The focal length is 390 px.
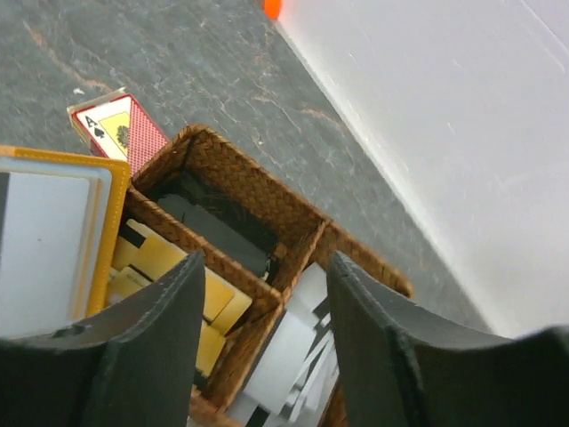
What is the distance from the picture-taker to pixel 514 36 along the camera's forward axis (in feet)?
1.308

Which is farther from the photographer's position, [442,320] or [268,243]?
[268,243]

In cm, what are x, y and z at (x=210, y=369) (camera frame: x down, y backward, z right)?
(12.9, -31.3, -6.1)

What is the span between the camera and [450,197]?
0.510 metres

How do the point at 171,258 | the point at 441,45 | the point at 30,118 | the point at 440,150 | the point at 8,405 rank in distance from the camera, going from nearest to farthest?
the point at 8,405 < the point at 171,258 < the point at 30,118 < the point at 441,45 < the point at 440,150

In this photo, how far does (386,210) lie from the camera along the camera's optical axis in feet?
1.682

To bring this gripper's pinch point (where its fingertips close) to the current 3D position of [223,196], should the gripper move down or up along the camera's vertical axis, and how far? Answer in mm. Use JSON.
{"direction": "up", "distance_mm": 35}

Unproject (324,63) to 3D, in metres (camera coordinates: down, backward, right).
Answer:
(-0.228, -0.586, 0.060)

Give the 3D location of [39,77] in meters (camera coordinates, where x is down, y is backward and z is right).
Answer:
(-0.138, -0.379, -0.249)

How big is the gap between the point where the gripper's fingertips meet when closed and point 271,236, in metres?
0.248

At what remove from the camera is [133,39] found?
1.496ft

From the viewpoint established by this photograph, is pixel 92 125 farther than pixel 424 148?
No

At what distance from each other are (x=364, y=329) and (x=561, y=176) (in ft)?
1.379

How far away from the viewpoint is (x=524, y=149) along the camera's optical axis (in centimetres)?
42.7

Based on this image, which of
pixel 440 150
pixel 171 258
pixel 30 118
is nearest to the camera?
pixel 171 258

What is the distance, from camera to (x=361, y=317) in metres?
0.096

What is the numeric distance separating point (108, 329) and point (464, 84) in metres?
0.480

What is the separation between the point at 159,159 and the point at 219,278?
0.110 metres

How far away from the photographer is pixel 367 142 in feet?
1.830

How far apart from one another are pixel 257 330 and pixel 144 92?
0.965 ft

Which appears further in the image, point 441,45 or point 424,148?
point 424,148

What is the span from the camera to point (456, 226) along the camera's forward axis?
1.693 ft

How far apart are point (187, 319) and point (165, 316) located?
0.076ft

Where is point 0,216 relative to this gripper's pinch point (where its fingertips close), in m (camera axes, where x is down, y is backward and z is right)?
(-0.016, -0.019, -0.122)

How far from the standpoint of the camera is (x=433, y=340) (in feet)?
0.217

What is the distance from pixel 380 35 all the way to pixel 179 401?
0.515m

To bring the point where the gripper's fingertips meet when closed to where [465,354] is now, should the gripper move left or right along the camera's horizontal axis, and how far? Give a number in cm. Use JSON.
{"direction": "right", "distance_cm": 2.9}
